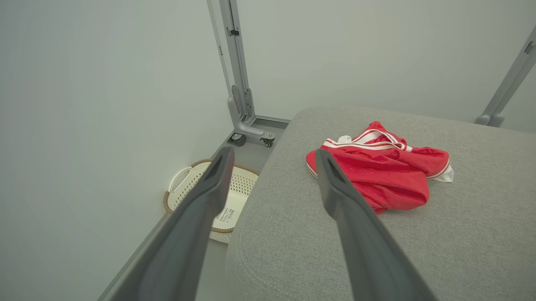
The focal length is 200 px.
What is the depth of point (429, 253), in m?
0.273
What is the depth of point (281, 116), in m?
1.018
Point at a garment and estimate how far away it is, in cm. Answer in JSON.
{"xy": [387, 167], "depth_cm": 31.2}
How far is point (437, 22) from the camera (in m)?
0.590
